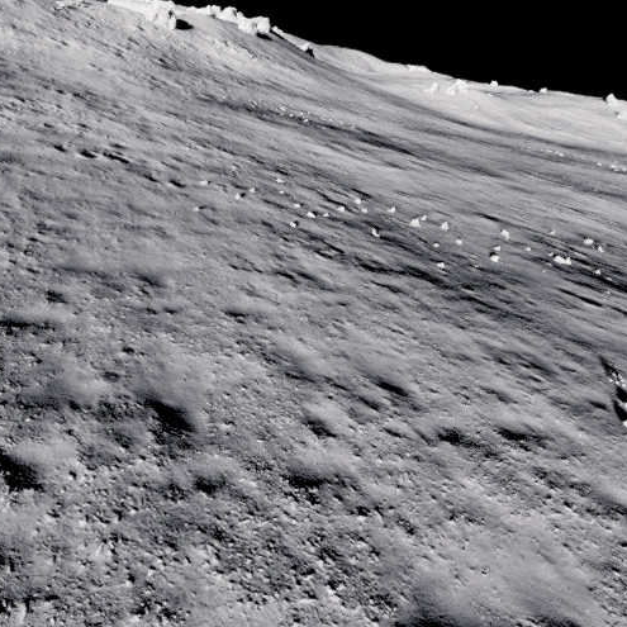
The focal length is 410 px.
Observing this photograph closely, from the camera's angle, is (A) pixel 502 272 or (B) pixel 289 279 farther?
(A) pixel 502 272

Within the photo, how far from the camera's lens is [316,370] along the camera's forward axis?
7.84 meters

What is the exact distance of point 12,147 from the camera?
14.1 meters

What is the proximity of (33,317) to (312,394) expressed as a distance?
5.36m

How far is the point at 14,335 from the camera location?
6739mm

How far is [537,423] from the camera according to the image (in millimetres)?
8043

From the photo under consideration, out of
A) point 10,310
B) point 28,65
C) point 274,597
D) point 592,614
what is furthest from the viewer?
point 28,65

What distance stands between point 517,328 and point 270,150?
16591 mm

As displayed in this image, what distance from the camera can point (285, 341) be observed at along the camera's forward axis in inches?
330

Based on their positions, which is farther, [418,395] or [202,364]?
[418,395]

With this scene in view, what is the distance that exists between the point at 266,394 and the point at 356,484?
2.06 m

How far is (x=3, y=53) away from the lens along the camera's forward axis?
27.6 metres

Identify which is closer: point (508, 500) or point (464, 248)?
point (508, 500)

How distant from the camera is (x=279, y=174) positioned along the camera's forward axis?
18.7 meters

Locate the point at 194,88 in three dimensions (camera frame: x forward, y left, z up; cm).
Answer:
(3495, 1067, 2012)

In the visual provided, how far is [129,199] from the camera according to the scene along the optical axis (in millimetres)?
12613

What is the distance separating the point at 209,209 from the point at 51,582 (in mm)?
11233

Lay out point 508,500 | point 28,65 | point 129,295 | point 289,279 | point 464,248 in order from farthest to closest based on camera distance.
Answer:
point 28,65 → point 464,248 → point 289,279 → point 129,295 → point 508,500

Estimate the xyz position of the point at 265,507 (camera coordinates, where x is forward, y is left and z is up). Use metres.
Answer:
(5.33, 0.64, -2.52)

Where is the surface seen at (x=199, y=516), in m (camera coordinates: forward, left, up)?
(5.01, 1.42, -2.50)

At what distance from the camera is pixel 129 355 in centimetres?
701

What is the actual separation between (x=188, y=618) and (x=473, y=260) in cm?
1372

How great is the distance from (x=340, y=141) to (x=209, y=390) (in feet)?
88.4
